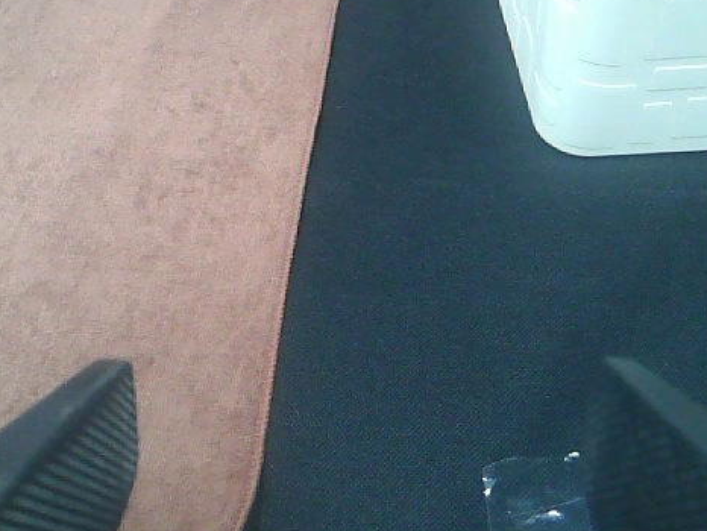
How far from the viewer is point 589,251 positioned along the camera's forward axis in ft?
1.409

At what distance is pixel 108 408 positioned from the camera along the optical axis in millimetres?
107

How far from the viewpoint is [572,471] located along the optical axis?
356 millimetres

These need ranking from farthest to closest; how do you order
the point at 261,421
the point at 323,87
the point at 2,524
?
the point at 323,87, the point at 261,421, the point at 2,524

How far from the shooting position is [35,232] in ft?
1.465

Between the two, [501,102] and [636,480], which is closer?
[636,480]

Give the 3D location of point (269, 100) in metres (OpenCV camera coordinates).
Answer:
(-0.057, -0.112, 0.511)

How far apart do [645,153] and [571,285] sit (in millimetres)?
117

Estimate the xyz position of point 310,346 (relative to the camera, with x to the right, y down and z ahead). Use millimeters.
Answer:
(-22, 42, 399)

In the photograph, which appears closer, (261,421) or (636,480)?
(636,480)

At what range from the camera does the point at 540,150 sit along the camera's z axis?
477mm

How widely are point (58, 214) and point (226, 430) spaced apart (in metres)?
0.179

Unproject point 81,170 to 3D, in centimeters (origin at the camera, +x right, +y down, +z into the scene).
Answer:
(-17.0, -6.0, 47.5)

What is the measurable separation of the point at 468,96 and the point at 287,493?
0.289 m

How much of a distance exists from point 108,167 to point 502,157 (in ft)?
0.815

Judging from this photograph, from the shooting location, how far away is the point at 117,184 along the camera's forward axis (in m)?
0.468

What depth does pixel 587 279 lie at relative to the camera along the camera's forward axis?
0.418 meters

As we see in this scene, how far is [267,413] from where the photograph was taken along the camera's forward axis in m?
0.377

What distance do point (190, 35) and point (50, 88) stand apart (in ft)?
0.346

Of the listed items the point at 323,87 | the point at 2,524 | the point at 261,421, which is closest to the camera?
the point at 2,524

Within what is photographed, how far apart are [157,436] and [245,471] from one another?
4.7 cm

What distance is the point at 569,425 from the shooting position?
36.9cm
